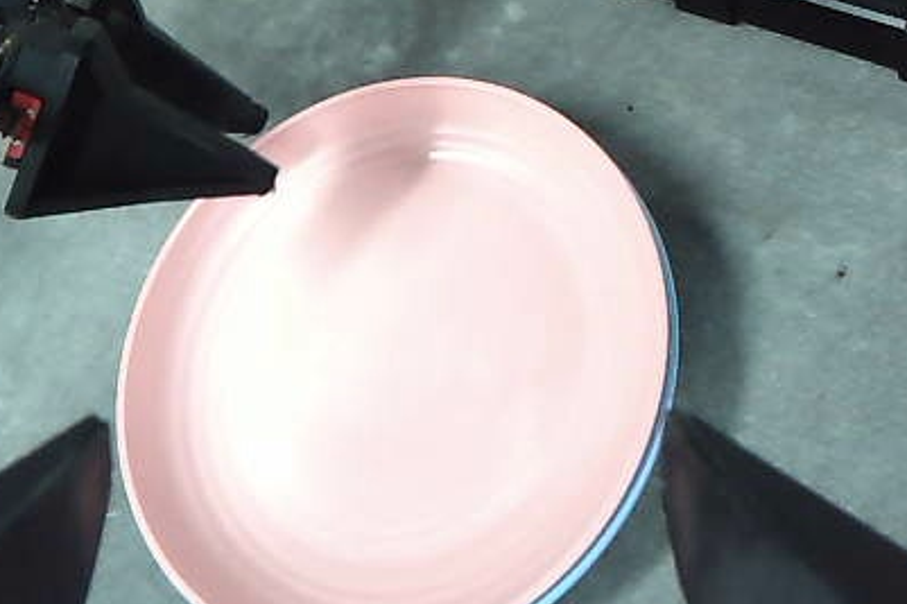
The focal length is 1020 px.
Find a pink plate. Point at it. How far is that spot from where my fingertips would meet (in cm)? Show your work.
Where the fingertips would meet: at (390, 447), depth ≈ 12.3 cm
Pink plate: at (401, 365), depth ≈ 36.1 cm
Forward = object depth − fingertip depth = 36.1 − 12.3 = 23.8 cm
Right of the fingertips ≈ 0.6 cm
Down from the fingertips ≈ 2.8 cm
Total distance = √(forward² + right² + down²) = √(23.8² + 0.6² + 2.8²) = 24.0 cm
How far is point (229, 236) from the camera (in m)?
0.403
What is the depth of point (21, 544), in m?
0.098
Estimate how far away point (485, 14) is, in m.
0.427
